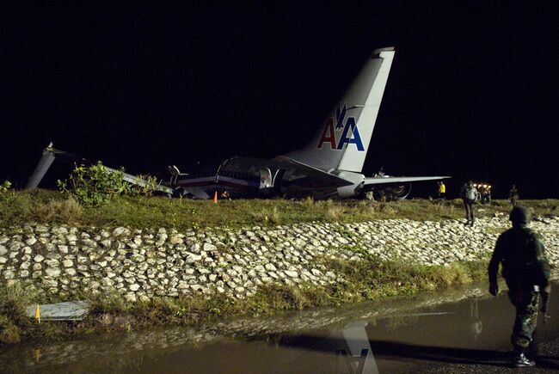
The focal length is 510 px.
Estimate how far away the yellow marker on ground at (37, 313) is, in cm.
932.8
